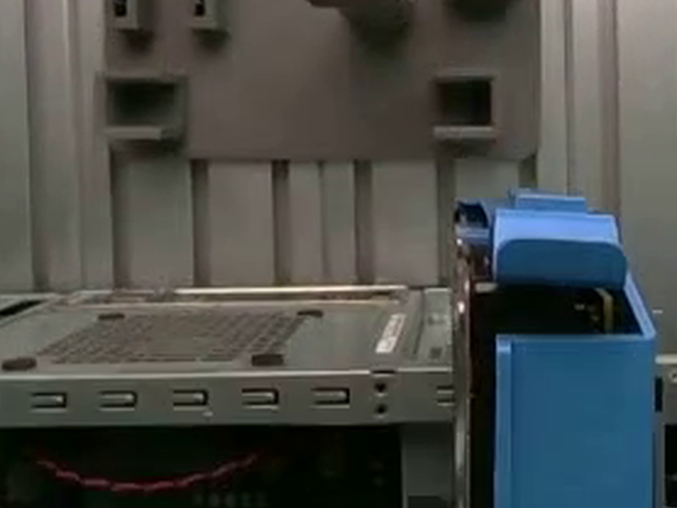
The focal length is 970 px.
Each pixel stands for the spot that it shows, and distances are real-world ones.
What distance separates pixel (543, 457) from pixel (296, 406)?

Around 19.5 centimetres.

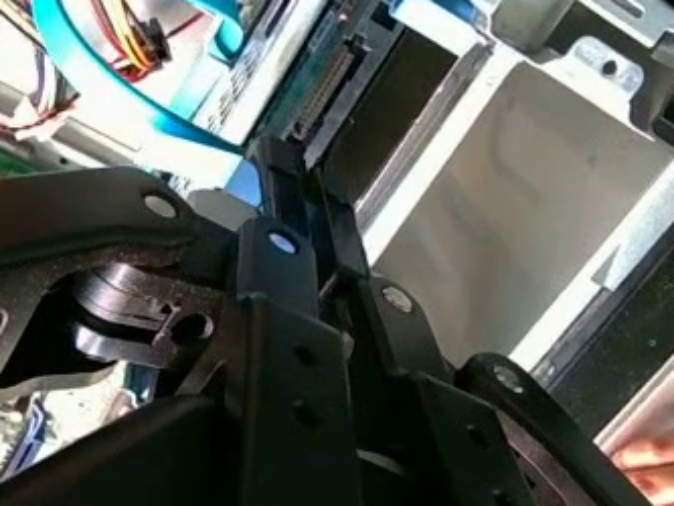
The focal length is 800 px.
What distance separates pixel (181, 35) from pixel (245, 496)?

Around 24.5 centimetres.

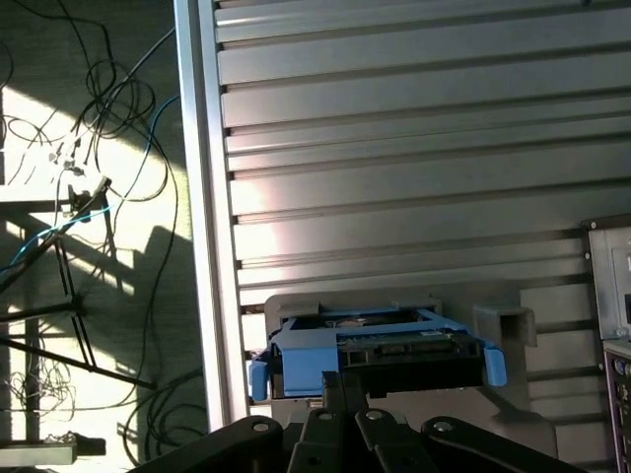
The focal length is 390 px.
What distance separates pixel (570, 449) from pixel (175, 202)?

Around 112.5 centimetres.

